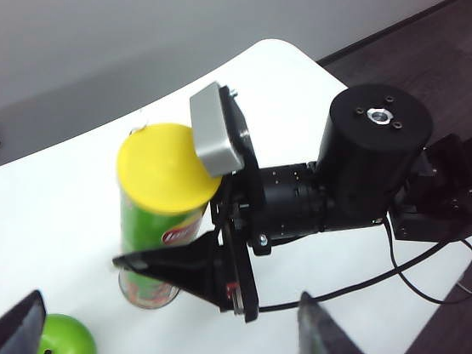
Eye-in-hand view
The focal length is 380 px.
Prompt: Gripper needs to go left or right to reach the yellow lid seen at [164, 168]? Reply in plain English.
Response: In this image, the yellow lid seen at [164, 168] sits on the gripper's left.

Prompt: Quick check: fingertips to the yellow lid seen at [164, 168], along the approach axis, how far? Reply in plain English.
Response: Along the tool axis, the yellow lid seen at [164, 168] sits beyond the tool tip by 144 millimetres.

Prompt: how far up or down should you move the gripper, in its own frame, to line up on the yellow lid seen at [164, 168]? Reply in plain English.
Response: In the gripper frame, the vertical correction needed to align with the yellow lid seen at [164, 168] is 49 millimetres down.

